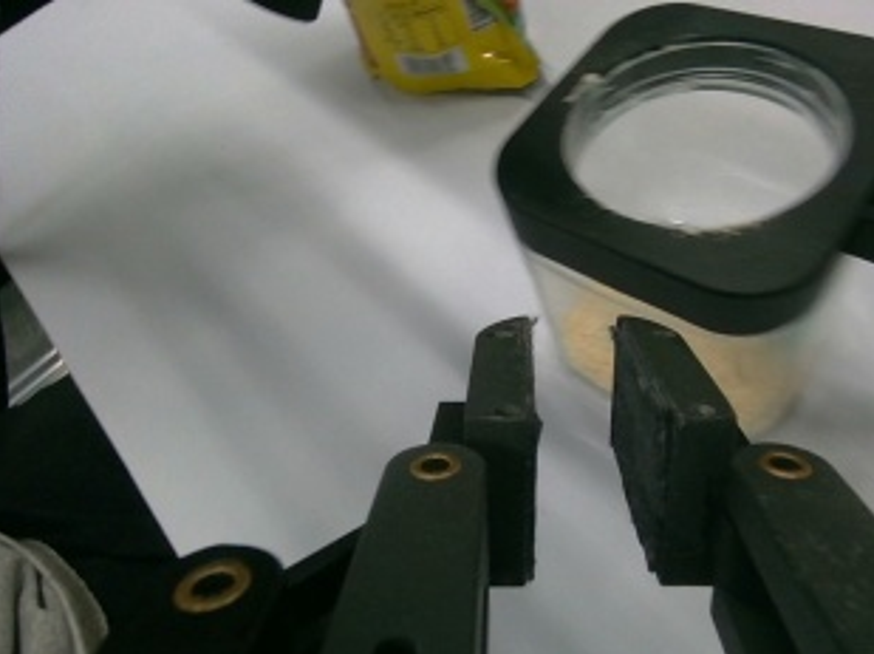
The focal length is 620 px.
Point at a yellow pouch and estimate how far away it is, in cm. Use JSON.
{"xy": [445, 46], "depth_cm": 25.0}
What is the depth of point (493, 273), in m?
0.226
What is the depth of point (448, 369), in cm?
21.0
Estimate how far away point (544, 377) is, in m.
0.199
